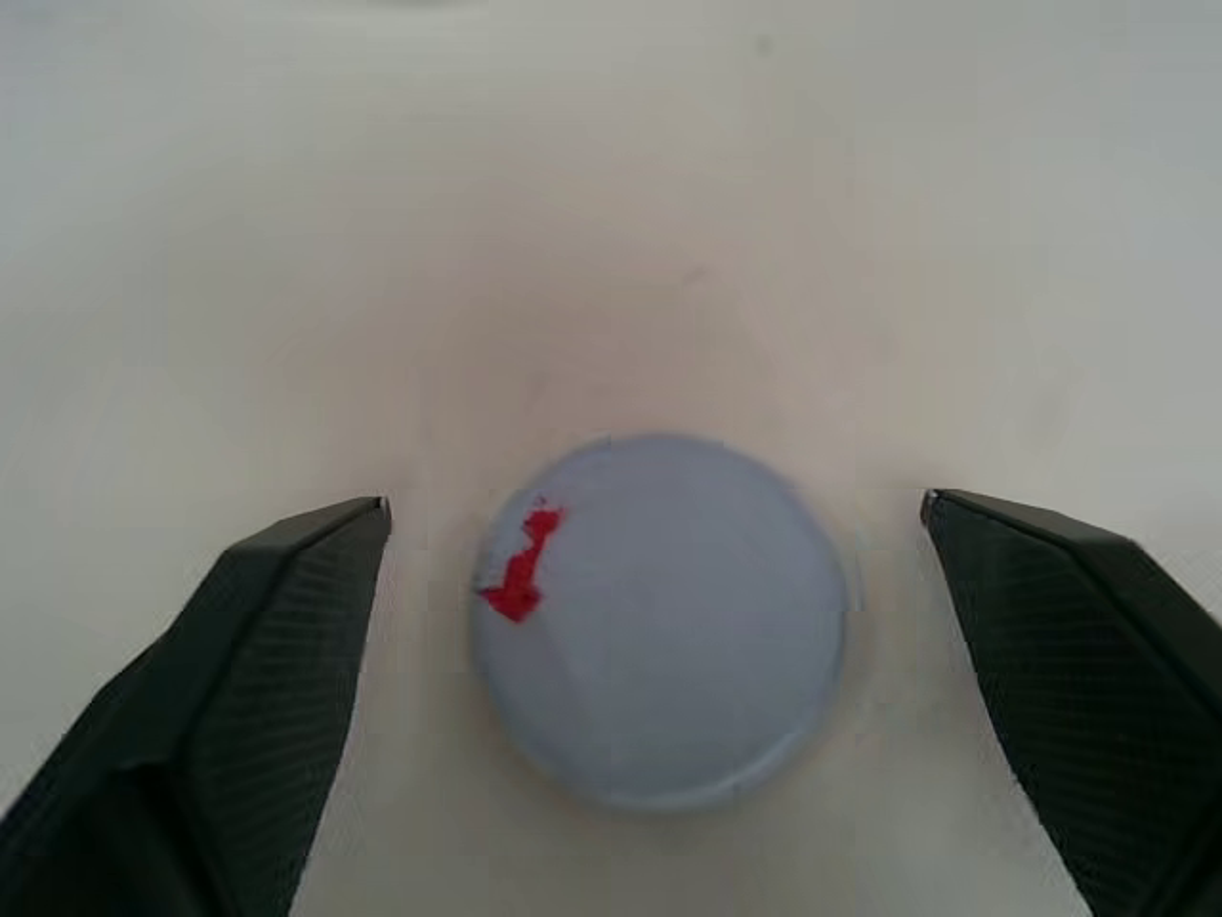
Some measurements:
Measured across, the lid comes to 1.9 inches.
